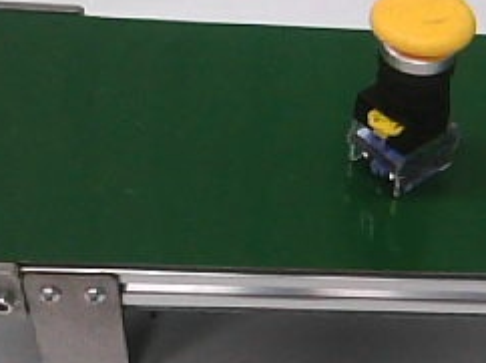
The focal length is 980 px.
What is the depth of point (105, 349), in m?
0.382
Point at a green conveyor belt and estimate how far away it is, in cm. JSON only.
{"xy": [33, 137], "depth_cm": 39.4}
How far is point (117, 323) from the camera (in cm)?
37.0
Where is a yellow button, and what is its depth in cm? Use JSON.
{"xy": [426, 23], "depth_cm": 35.2}
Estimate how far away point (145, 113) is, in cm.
40.9
